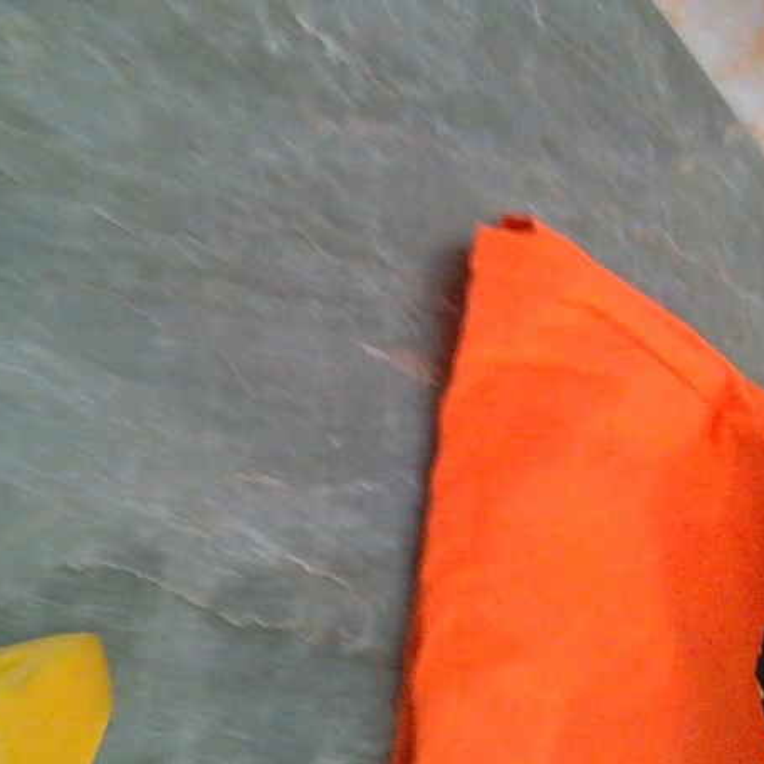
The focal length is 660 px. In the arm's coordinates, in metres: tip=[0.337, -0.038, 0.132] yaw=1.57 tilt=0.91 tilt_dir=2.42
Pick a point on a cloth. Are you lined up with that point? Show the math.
Cloth: pixel (633, 502)
Going straight down, the gripper lands at: (159, 590)
Offset right in the picture ≈ 0.198 m
Offset up in the picture ≈ 0.026 m
Picture right, in the arm's axes = (cos(yaw), sin(yaw)) = (cos(1.57), sin(1.57)) = (0.001, 1.000)
Picture up, in the arm's axes = (-sin(yaw), cos(yaw)) = (-1.000, 0.001)
Move = offset right × picture right + offset up × picture up = 0.198 × (0.001, 1.000) + 0.026 × (-1.000, 0.001) = (-0.026, 0.198) m
Target = tip + move = (0.337, -0.038) + (-0.026, 0.198) = (0.311, 0.160) m
Distance to move = √((-0.026)² + 0.198²) = 0.200 m
Lined up (within 0.02 m)? 0.200 ≥ 0.02, so no
